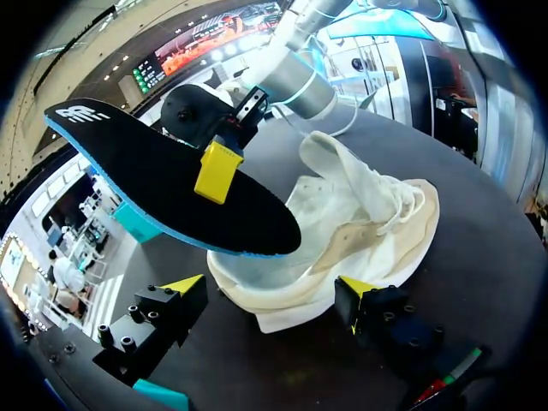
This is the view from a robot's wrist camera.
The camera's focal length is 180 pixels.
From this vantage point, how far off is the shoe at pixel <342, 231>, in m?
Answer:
0.115 m
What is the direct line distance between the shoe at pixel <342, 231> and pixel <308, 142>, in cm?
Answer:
7.4 cm
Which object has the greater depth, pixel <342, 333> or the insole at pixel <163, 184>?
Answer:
pixel <342, 333>
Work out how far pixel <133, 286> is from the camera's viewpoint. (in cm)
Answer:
33.7 cm
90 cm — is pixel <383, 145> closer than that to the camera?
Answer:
yes
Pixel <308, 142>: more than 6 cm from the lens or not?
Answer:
yes
